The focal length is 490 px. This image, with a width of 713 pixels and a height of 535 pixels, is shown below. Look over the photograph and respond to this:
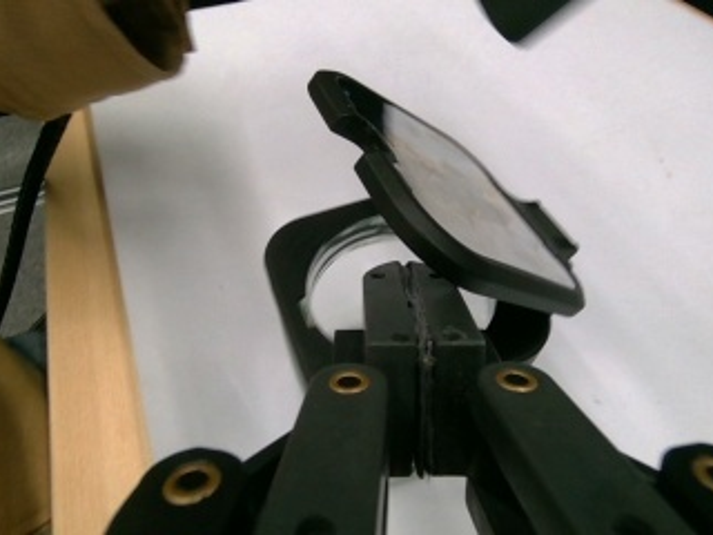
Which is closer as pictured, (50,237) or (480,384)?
(480,384)

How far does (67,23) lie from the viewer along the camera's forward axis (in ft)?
0.62

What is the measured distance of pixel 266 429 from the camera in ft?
0.67

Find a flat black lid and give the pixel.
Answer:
[448,201]

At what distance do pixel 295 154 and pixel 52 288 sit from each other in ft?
0.52

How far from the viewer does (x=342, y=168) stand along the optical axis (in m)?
0.30

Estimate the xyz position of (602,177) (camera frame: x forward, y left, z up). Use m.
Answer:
(0.294, -0.151, 0.055)

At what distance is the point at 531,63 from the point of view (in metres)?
0.37

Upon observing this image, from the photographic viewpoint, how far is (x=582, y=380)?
214mm

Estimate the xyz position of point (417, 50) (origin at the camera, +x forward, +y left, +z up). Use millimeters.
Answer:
(387, -49, 174)

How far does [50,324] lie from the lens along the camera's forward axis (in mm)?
250

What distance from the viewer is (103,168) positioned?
0.30 m

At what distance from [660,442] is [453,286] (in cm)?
16.1

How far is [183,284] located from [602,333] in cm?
20.8

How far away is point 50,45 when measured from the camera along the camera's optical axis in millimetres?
195

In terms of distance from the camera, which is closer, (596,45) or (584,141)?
(584,141)

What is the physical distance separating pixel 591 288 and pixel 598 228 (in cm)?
4.3

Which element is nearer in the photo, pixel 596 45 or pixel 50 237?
pixel 50 237
